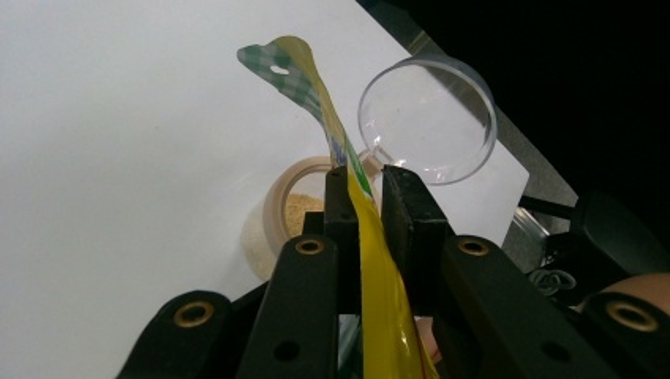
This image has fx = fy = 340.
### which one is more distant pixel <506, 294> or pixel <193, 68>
Pixel <193, 68> sits farther back.

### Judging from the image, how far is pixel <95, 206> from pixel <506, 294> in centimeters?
Best guess: 27.1 cm.

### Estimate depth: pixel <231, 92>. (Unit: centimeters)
Close to 31.3 cm.

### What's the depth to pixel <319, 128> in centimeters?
Maybe 34.0 cm.

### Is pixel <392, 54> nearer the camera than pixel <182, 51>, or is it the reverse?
Pixel <182, 51>.

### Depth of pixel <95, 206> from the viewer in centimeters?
24.2 cm or so.

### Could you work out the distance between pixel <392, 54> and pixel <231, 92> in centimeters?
It's about 20.9 cm.

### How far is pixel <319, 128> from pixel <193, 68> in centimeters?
The distance is about 12.6 cm.

